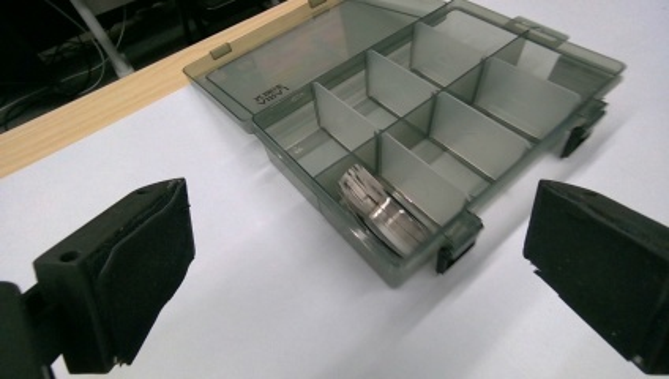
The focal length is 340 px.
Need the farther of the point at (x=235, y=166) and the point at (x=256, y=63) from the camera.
the point at (x=256, y=63)
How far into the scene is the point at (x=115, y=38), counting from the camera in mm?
~1553 millimetres
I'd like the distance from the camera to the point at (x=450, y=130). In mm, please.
~217 millimetres
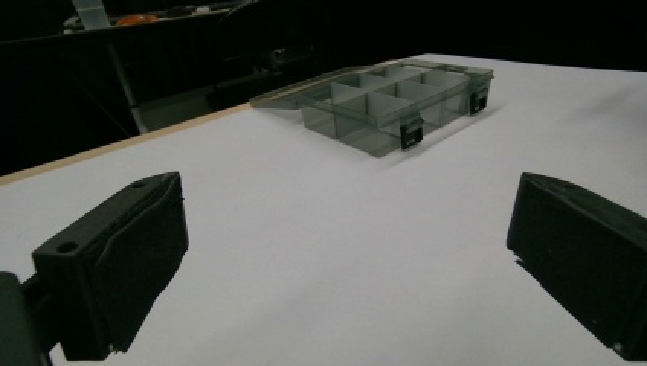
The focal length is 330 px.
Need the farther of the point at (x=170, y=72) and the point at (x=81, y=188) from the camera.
the point at (x=170, y=72)
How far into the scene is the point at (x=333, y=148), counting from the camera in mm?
~345 millimetres
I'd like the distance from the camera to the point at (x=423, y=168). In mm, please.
~292 millimetres
